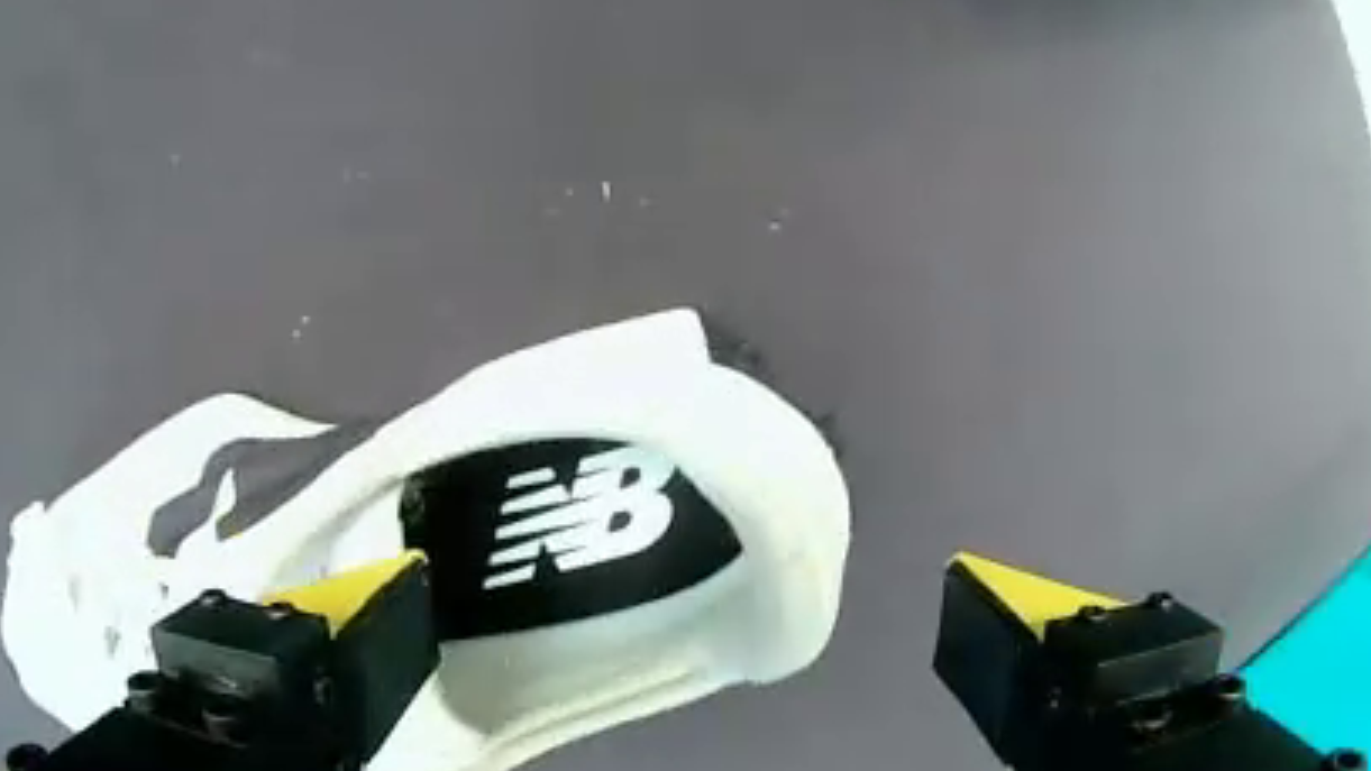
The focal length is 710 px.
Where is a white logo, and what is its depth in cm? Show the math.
Pixel: (614, 516)
Endpoints: (497, 533), (661, 493)
Size in pixels = √((661 − 497)² + (533 − 493)²) = 169 px
Real size ≈ 4.5 cm
Distance from the camera = focal length × real size / size in pixels = 710 × 4.5 / 169 = 18.9 cm
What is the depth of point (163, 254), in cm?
19.8
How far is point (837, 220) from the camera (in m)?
0.230
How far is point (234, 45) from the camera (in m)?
0.202
